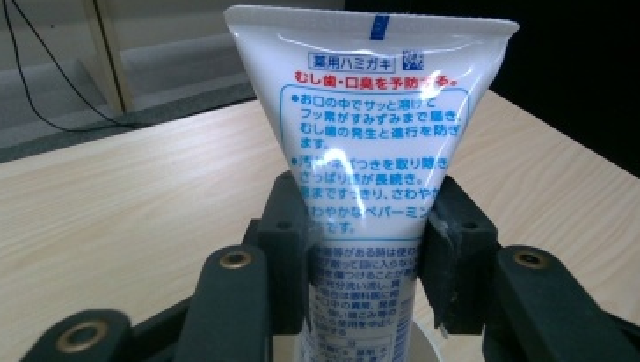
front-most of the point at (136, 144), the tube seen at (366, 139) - The tube seen at (366, 139)
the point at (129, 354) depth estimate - 2.3 inches
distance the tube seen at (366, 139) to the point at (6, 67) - 55.1 inches
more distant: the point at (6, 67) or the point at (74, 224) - The point at (6, 67)
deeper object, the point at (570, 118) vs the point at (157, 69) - The point at (157, 69)
